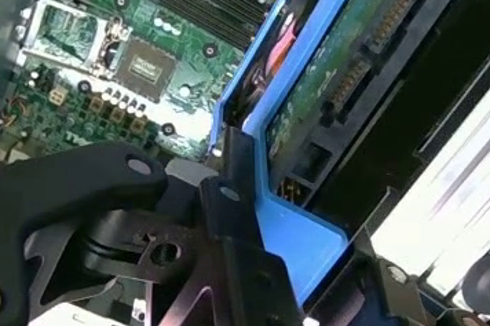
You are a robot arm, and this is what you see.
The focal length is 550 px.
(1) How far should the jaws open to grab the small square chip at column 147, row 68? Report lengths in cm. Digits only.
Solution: 4.0
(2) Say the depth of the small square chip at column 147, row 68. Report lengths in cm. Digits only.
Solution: 42.7
